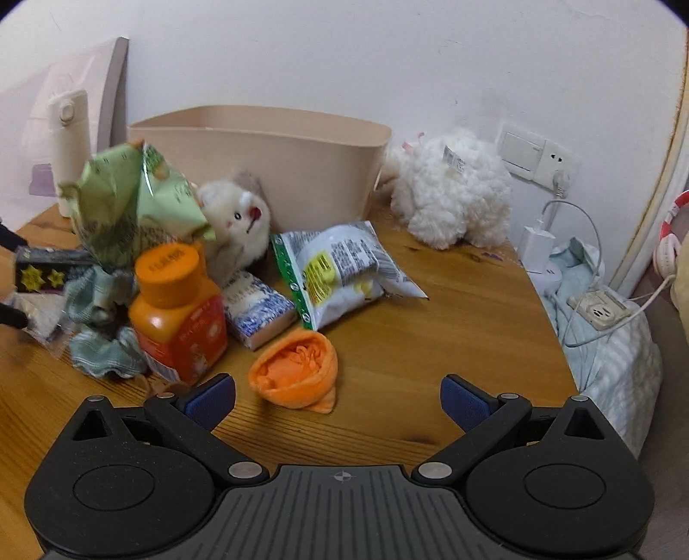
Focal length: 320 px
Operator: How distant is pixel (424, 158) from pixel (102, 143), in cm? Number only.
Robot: 67.0
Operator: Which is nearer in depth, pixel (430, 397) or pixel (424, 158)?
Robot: pixel (430, 397)
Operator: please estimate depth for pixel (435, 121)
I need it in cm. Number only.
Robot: 47.1
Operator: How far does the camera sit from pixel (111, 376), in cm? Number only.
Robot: 17.4
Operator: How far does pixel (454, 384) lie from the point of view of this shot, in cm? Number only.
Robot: 12.0
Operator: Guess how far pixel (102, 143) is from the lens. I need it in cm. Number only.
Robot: 49.5
